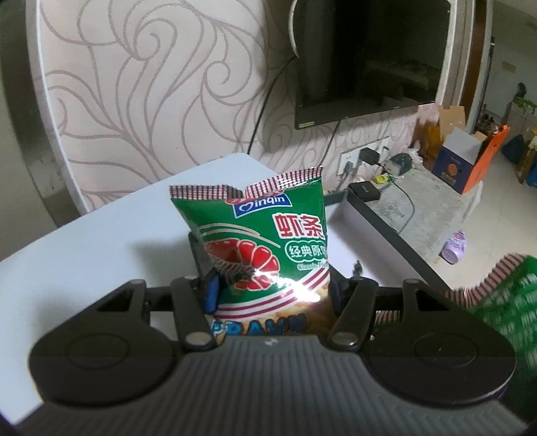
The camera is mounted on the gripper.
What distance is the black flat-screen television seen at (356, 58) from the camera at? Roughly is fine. About 482 millimeters.
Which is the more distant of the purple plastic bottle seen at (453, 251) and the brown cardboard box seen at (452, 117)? The purple plastic bottle.
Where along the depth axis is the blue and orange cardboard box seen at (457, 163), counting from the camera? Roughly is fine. About 929 millimeters.
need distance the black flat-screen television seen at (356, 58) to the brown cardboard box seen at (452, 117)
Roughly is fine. About 919 millimeters.
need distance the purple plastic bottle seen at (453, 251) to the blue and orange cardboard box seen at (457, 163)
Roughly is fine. About 602 millimeters.
